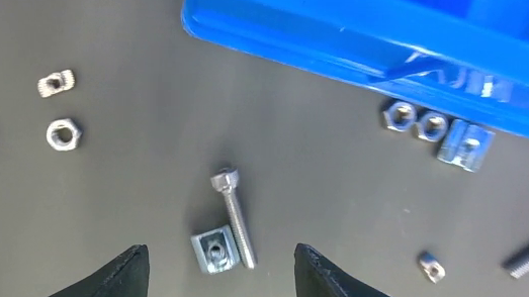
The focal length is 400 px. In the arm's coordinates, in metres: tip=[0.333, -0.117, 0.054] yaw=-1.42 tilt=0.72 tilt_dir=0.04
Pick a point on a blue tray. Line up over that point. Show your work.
Blue tray: at (431, 33)
Going straight down, the gripper lands at: (213, 233)
Error right in the picture ≈ 0.045 m
Error up in the picture ≈ 0.067 m
Picture right, in the arm's axes = (cos(yaw), sin(yaw)) = (cos(-1.42), sin(-1.42)) = (0.150, -0.989)
Picture up, in the arm's axes = (-sin(yaw), cos(yaw)) = (0.989, 0.150)
Move = error right · picture right + error up · picture up = 0.045 · (0.150, -0.989) + 0.067 · (0.989, 0.150) = (0.073, -0.034) m
Goal = tip + move = (0.333, -0.117) + (0.073, -0.034) = (0.406, -0.151) m
Distance to move = √(0.073² + (-0.034)²) = 0.081 m
Lined up before moving (within 0.02 m)? 0.081 ≥ 0.02, so no
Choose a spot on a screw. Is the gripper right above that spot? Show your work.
Screw: at (225, 182)
Going straight down, the gripper lands at: (213, 233)
Error right in the picture ≈ 0.005 m
Error up in the picture ≈ 0.025 m
Picture right, in the arm's axes = (cos(yaw), sin(yaw)) = (cos(-1.42), sin(-1.42)) = (0.150, -0.989)
Picture up, in the arm's axes = (-sin(yaw), cos(yaw)) = (0.989, 0.150)
Move = error right · picture right + error up · picture up = 0.005 · (0.150, -0.989) + 0.025 · (0.989, 0.150) = (0.025, -0.001) m
Goal = tip + move = (0.333, -0.117) + (0.025, -0.001) = (0.358, -0.118) m
Distance to move = √(0.025² + (-0.001)²) = 0.025 m
Lined up (within 0.02 m)? 0.025 ≥ 0.02, so no
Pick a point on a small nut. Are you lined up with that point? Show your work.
Small nut: at (63, 132)
Going straight down, the gripper lands at: (213, 233)
Error right in the picture ≈ -0.067 m
Error up in the picture ≈ 0.047 m
Picture right, in the arm's axes = (cos(yaw), sin(yaw)) = (cos(-1.42), sin(-1.42)) = (0.150, -0.989)
Picture up, in the arm's axes = (-sin(yaw), cos(yaw)) = (0.989, 0.150)
Move = error right · picture right + error up · picture up = -0.067 · (0.150, -0.989) + 0.047 · (0.989, 0.150) = (0.036, 0.073) m
Goal = tip + move = (0.333, -0.117) + (0.036, 0.073) = (0.369, -0.044) m
Distance to move = √(0.036² + 0.073²) = 0.081 m
Lined up (within 0.02 m)? 0.081 ≥ 0.02, so no
